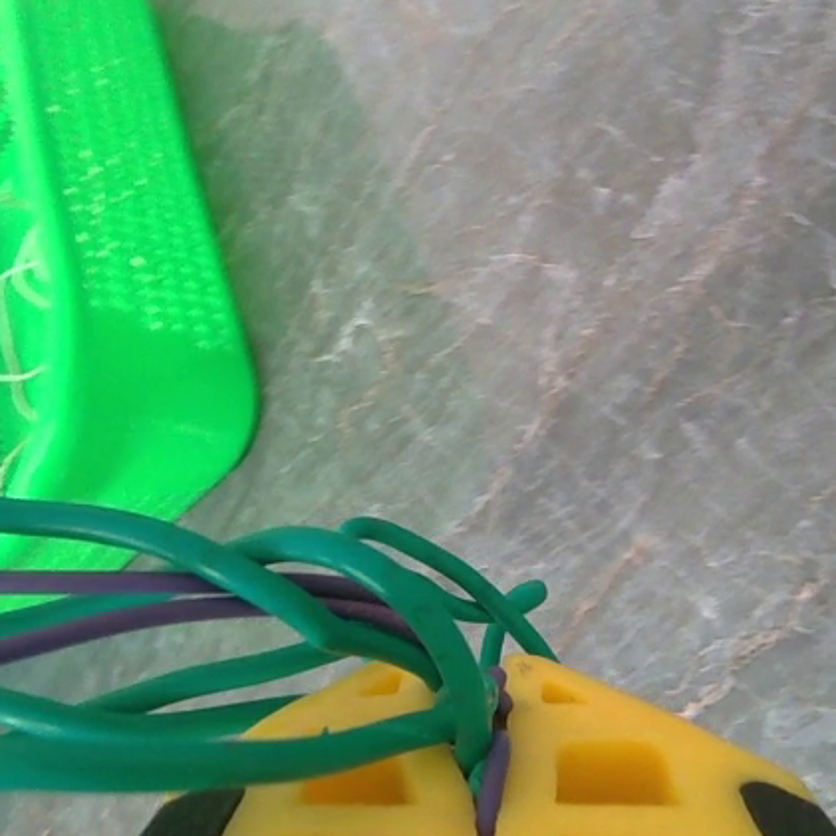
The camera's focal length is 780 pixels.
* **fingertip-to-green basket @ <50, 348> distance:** 0.19 meters.
